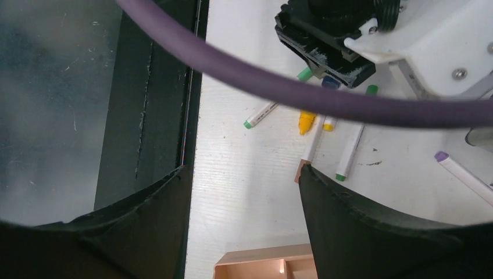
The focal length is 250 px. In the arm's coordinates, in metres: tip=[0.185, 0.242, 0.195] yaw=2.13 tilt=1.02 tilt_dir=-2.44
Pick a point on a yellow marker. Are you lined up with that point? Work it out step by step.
Yellow marker: at (303, 123)
Going straight down, the gripper lands at: (277, 172)
Gap right in the image ≈ 0.035 m
Gap up in the image ≈ 0.060 m
Image right, in the arm's axes = (cos(yaw), sin(yaw)) = (cos(2.13), sin(2.13)) = (-0.531, 0.848)
Image up, in the arm's axes = (-sin(yaw), cos(yaw)) = (-0.848, -0.531)
Move = gap right × image right + gap up × image up = 0.035 × (-0.531, 0.848) + 0.060 × (-0.848, -0.531) = (-0.069, -0.002) m
Goal = tip + move = (0.185, 0.242) + (-0.069, -0.002) = (0.116, 0.240) m
Length of the move = √((-0.069)² + (-0.002)²) = 0.069 m
Lined up (within 0.02 m)? 0.069 ≥ 0.02, so no
